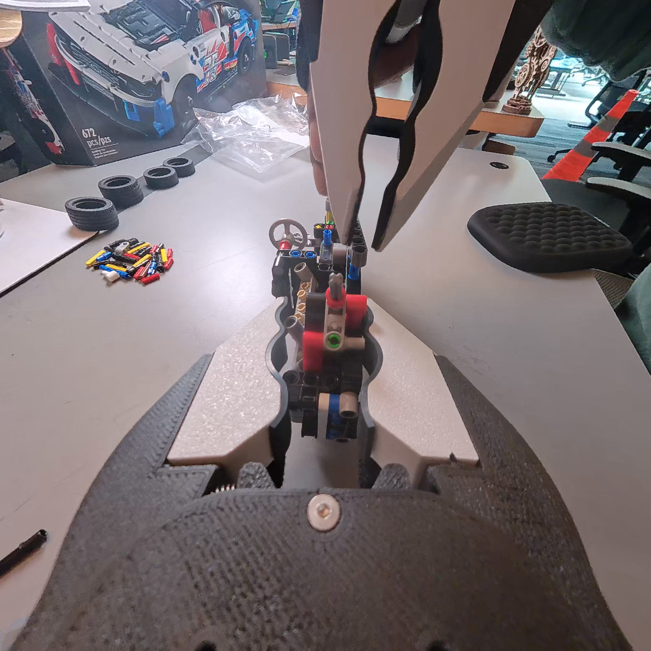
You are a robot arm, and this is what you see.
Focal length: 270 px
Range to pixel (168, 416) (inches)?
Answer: 2.8
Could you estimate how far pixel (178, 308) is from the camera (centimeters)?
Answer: 24.3
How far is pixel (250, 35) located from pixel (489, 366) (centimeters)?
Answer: 69.4
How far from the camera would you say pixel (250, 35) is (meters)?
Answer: 0.507
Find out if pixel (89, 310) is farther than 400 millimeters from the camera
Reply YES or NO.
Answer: NO
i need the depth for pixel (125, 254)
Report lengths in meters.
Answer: 0.281
